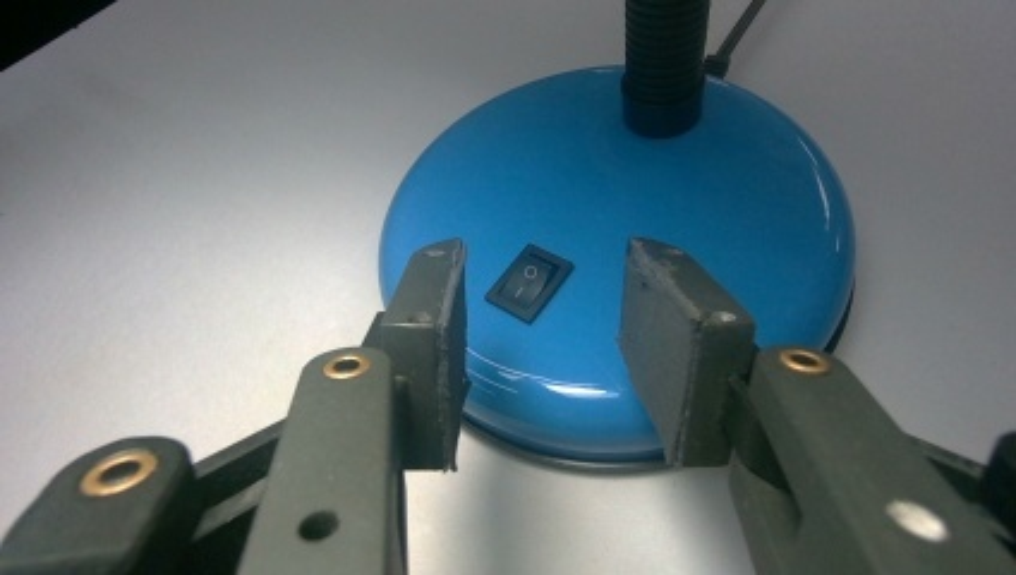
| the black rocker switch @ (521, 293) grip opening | 19 mm |
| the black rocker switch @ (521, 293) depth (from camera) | 137 mm |
